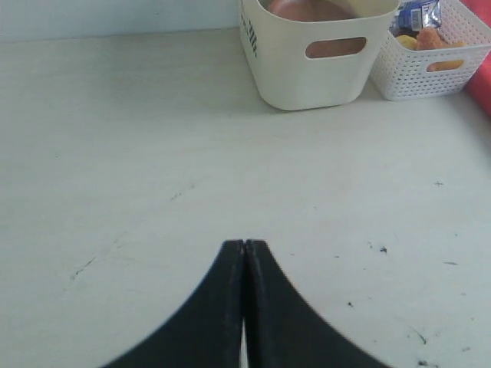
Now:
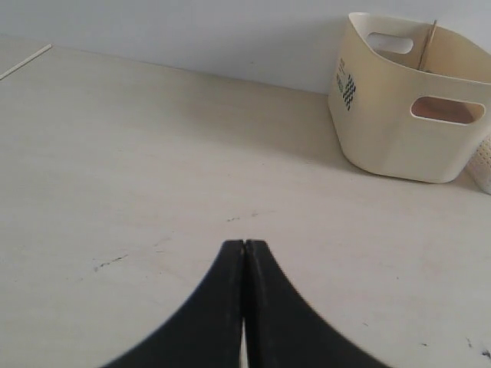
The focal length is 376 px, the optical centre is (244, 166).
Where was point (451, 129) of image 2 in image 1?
[344, 61]
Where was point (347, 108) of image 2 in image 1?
[255, 54]
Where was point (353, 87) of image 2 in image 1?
[254, 35]
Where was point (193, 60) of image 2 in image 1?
[96, 24]
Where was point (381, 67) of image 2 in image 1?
[271, 20]
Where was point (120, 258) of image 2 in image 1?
[89, 262]
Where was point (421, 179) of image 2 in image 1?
[331, 104]
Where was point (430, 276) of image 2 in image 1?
[341, 197]
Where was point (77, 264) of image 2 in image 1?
[56, 278]
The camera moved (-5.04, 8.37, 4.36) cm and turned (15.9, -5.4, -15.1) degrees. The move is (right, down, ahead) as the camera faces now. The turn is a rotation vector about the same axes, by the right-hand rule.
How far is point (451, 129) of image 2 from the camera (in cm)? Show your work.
Match in image 1: (344, 61)
Lens distortion: small
Without the rotation = (344, 61) rotated by (-15.9, 5.4, 15.1) degrees = (390, 199)
Shift in y = 199 - 129 = 70 px
Pixels from centre = 199 - 166 = 33 px
Depth = (focal length * move down - pixels from centre * move ahead) / shift = (376 * 8.37 - 33 * 4.36) / 70 = (3147.12 - 143.88) / 70 = 3003.24 / 70 = 42.9 cm
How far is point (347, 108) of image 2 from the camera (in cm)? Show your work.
Match in image 1: (255, 54)
Lens distortion: small
Without the rotation = (255, 54) rotated by (-15.9, 5.4, 15.1) degrees = (304, 171)
Shift in y = 171 - 108 = 63 px
Pixels from centre = 171 - 166 = 5 px
Depth = (focal length * move down - pixels from centre * move ahead) / shift = (376 * 8.37 - 5 * 4.36) / 63 = (3147.12 - 21.8) / 63 = 3125.32 / 63 = 49.6 cm
